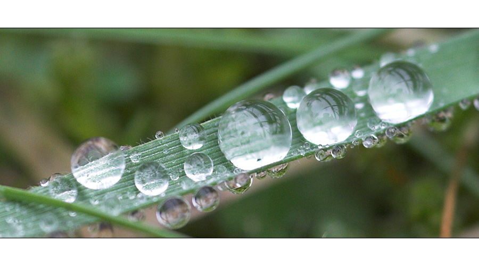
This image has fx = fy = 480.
How far does the blurred grass blade seen at (280,73) lie from the point of view of this shot? Answer in centimetres. No need to be exact. -> 2
In the actual world, the spot at pixel (465,49) is how far from the transparent water bead seen at (254,134)? Answer in centimetres. No need to be exact. -> 1
Tell me the distance from the camera to the spot at pixel (394,190). Answer in centimetres. No need to be exact. -> 3
Say the depth of the spot at pixel (465,49). Answer in centimetres. No need to be exact. -> 2
How far is the spot at pixel (477,205) from me, looking through this camera? Answer in centimetres. No need to be exact. -> 3
